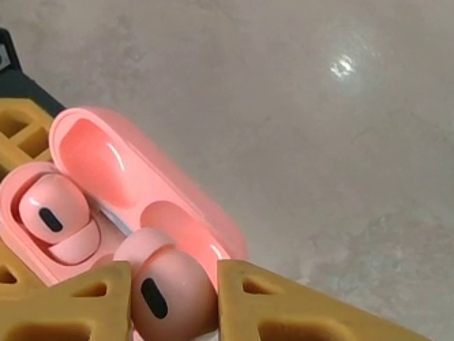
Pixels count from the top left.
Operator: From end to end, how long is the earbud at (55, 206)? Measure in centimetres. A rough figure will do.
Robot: 2
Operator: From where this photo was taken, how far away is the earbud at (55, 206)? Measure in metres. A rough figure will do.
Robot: 0.12
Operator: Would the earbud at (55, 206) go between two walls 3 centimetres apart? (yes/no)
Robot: Yes.
